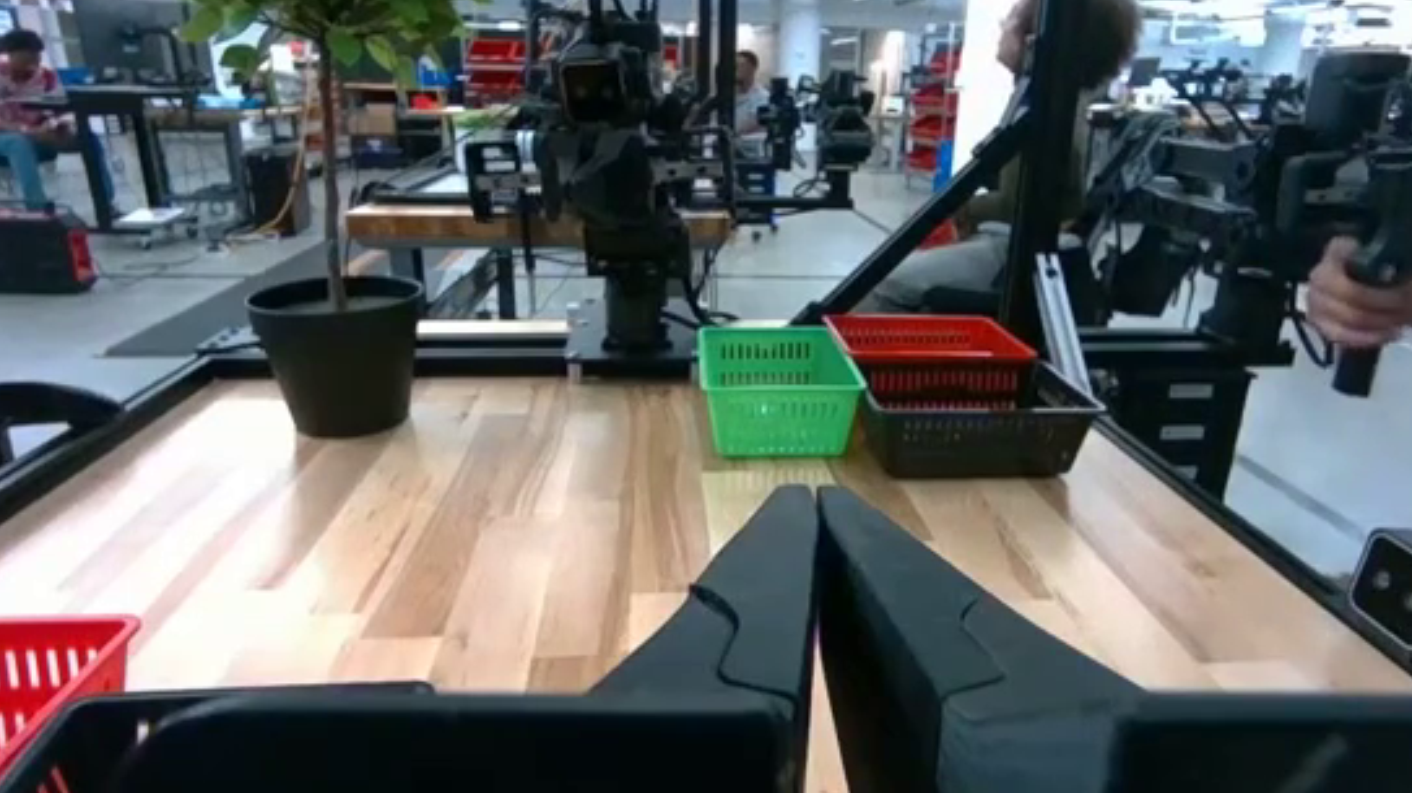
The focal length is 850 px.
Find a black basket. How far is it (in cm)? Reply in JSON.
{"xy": [937, 438], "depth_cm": 57.6}
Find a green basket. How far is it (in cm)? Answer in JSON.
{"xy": [781, 417], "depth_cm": 60.4}
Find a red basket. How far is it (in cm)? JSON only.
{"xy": [1, 669], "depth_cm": 32.4}
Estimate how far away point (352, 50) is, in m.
0.540
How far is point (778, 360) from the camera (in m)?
0.724
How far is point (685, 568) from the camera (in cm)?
47.5
